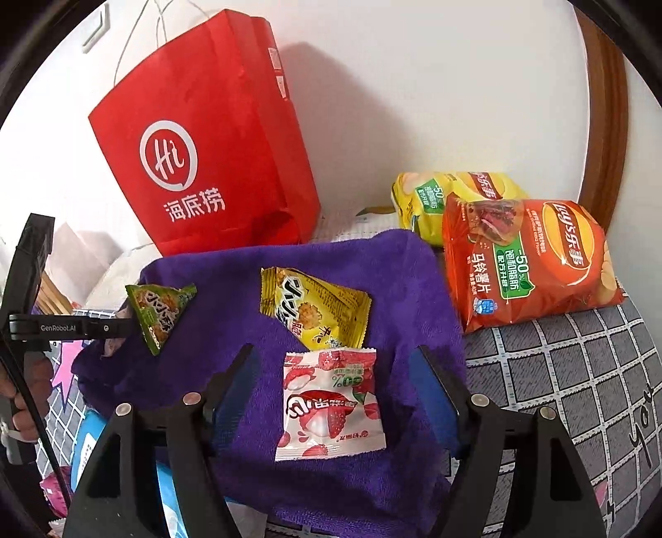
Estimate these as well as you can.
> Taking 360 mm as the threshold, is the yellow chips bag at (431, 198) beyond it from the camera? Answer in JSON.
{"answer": false}
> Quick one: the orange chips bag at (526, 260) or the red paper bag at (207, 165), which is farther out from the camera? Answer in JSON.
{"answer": "red paper bag"}
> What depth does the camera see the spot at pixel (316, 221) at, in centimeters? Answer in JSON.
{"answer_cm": 32.5}
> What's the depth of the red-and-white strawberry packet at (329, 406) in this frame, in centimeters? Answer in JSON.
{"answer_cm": 13.6}
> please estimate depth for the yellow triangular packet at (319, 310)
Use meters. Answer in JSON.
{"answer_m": 0.164}
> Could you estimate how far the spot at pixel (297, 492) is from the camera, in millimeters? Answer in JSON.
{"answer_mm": 106}
